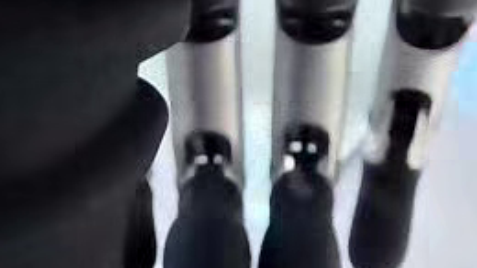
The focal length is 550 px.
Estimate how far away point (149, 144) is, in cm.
6.9
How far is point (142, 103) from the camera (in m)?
0.067
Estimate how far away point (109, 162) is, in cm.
6.3
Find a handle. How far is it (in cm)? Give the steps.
Location: (208, 248)
Edge pixels: (169, 230), (244, 230)
Size in pixels = 244 − 169 = 75 px
Real size ≈ 1.7 cm
Distance = focal length × real size ÷ size in pixels = 550 × 1.7 ÷ 75 = 12.5 cm
